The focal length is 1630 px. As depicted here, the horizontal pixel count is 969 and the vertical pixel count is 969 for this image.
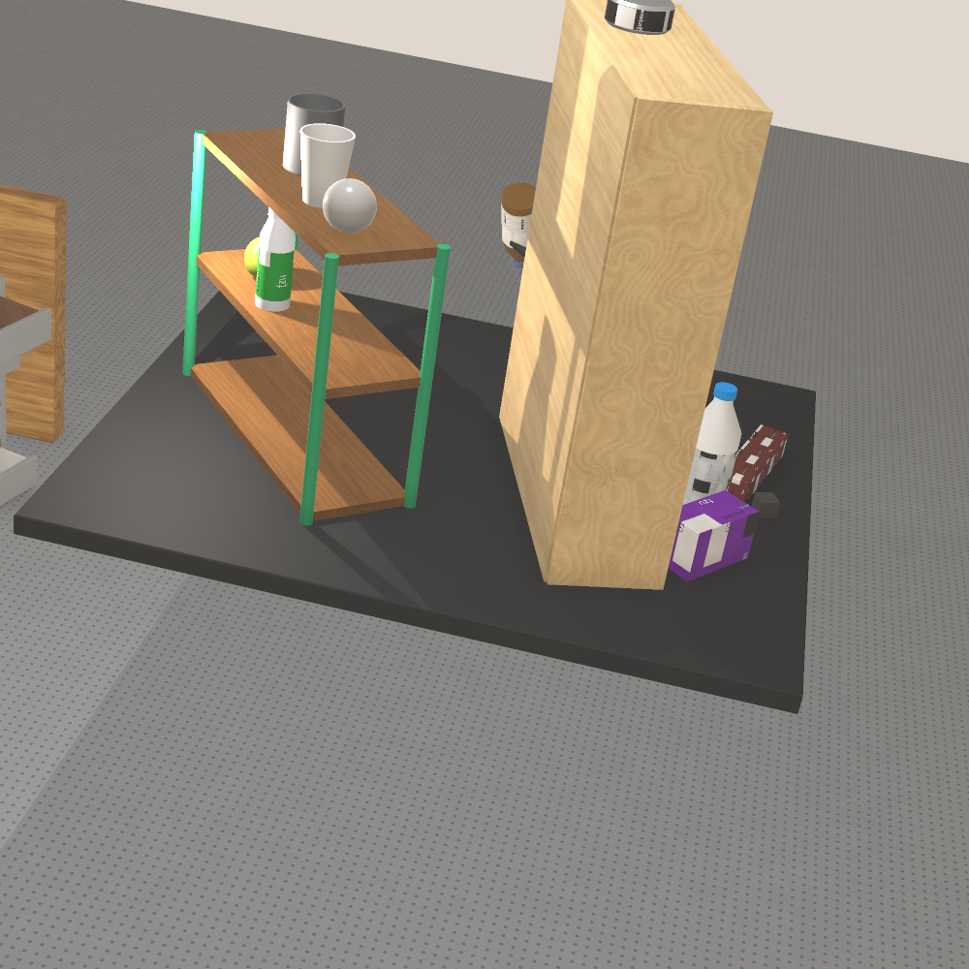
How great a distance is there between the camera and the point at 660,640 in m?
2.018

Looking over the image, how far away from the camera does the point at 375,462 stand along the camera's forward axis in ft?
7.457

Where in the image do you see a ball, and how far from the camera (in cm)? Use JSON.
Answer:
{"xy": [349, 205], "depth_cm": 197.8}

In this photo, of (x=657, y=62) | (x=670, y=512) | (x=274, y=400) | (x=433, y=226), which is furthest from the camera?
(x=433, y=226)

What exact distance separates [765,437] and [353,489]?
65.4 cm

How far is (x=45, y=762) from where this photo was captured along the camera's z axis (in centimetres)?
275.6

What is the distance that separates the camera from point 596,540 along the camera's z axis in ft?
6.777

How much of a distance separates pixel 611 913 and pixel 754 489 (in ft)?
2.476

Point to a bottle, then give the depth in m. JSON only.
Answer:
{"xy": [274, 265], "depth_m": 2.190}

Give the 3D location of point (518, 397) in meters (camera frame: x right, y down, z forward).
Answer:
(0.049, -0.124, 2.330)

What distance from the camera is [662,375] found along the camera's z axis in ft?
6.413

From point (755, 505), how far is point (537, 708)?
0.892 m

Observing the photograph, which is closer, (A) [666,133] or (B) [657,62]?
(A) [666,133]

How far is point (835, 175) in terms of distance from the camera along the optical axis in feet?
20.152

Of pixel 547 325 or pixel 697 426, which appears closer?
pixel 697 426

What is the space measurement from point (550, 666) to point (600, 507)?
3.928 ft

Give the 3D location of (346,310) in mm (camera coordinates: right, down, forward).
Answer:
(-191, -241, 2260)

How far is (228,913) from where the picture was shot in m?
2.518

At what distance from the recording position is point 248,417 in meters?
2.336
